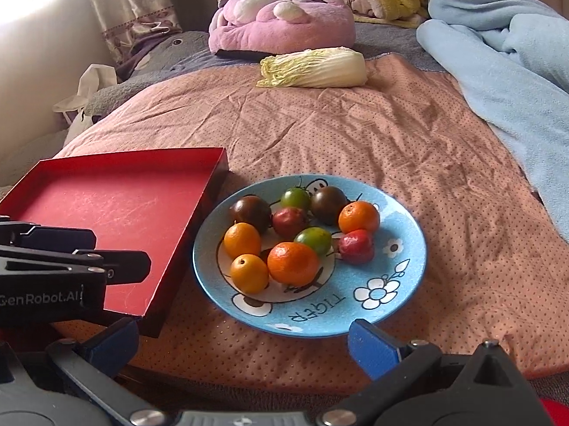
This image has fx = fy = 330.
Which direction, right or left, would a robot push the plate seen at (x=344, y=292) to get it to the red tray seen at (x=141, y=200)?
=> left
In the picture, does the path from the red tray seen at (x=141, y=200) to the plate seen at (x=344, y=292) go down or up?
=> down
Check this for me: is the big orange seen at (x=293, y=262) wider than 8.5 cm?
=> no
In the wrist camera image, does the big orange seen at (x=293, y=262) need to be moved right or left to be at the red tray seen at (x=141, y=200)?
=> left
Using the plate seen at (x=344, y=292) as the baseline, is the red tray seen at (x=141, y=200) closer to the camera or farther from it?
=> farther
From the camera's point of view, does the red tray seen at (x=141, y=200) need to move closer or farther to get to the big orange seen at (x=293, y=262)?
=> closer
